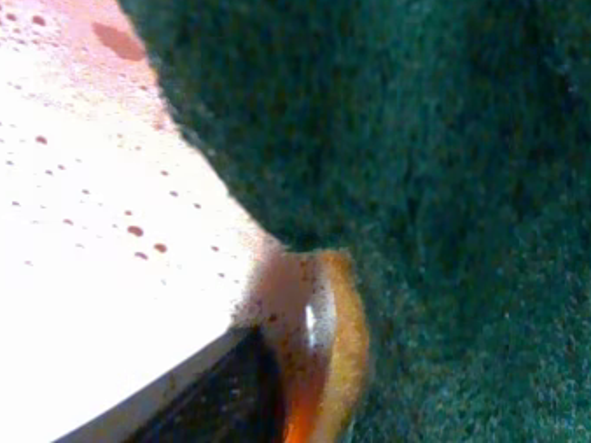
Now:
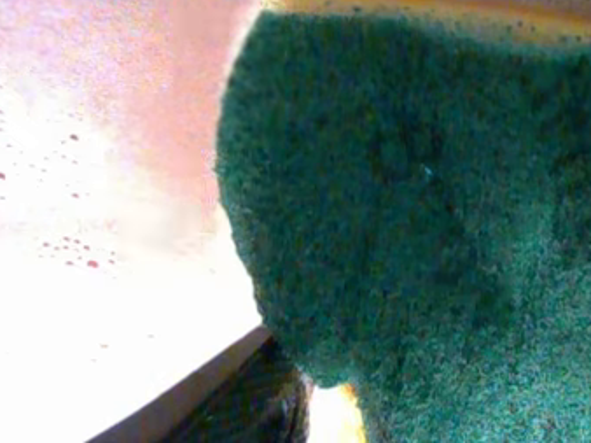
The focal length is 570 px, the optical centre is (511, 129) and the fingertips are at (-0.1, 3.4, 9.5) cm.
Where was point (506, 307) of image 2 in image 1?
[580, 134]
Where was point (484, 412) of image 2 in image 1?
[540, 299]
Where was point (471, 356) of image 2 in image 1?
[525, 209]
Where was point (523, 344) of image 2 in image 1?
out of view
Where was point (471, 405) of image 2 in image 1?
[522, 287]
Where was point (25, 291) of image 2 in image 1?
out of view
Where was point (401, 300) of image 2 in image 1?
[412, 96]
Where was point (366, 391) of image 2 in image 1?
[361, 260]
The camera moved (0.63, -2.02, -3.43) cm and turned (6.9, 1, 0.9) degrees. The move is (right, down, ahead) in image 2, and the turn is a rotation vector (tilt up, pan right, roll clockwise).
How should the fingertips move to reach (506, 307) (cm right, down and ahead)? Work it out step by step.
Match in image 1: (580, 134)
Lens distortion: small
Corrected for the turn = (580, 134) rotated by (-6.9, -1, -0.9) degrees = (571, 202)
Parallax in y = 202 - 307 = -105 px
Pixels from centre = 202 - 129 = 73 px
Depth = (focal length · move down - pixels from centre · move ahead) / parallax = (570 · (-2.02) - 73 · (-3.43)) / (-105) = (-1151.4 - (-250.39)) / (-105) = -901.01 / (-105) = 8.6 cm
Right of the camera = (x - centre x) · depth / focal length = (506 - 511) · 8.6 / 570 = -0.1 cm
Down from the camera = (y - centre y) · depth / focal length = (307 - 129) · 8.6 / 570 = 2.7 cm
From the fingertips = (right, down, depth) - fingertips = (-0.1, 2.7, 8.6) - (-0.1, 3.4, 9.5) = (0.0, -0.7, -0.9) cm
Between the fingers? maybe
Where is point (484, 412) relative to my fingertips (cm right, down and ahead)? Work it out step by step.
Match in image 1: (540, 299)
Lens distortion: small
Corrected for the turn = (540, 299) rotated by (-6.9, -1, -0.9) degrees = (534, 376)
Parallax in x = 534 - 484 = 50 px
Pixels from centre = 534 - 511 = 23 px
Depth = (focal length · move right - pixels from centre · move ahead) / parallax = (570 · 0.63 - 23 · (-3.43)) / 50 = (359.1 - (-78.89)) / 50 = 437.99 / 50 = 8.8 cm
Right of the camera = (x - centre x) · depth / focal length = (484 - 511) · 8.8 / 570 = -0.4 cm
Down from the camera = (y - centre y) · depth / focal length = (412 - 129) · 8.8 / 570 = 4.4 cm
From the fingertips = (right, down, depth) - fingertips = (-0.4, 4.4, 8.8) - (-0.1, 3.4, 9.5) = (-0.3, 1.0, -0.7) cm
Between the fingers? yes
